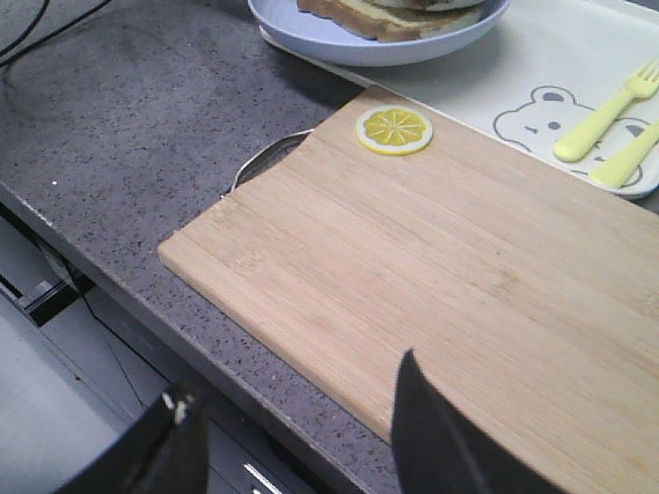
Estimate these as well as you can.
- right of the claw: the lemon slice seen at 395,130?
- yes
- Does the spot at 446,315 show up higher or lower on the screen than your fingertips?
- higher
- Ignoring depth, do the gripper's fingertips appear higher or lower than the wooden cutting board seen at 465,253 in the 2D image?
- lower
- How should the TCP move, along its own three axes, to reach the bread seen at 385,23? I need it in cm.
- 7.7 cm right, 9.1 cm up, 41.8 cm forward
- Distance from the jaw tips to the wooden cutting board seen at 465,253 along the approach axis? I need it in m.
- approximately 0.246 m
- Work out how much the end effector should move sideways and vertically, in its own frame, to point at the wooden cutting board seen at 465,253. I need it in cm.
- 11.0 cm right, 5.1 cm down
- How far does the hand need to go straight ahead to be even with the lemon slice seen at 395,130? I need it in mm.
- approximately 348 mm
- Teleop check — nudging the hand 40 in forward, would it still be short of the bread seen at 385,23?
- no
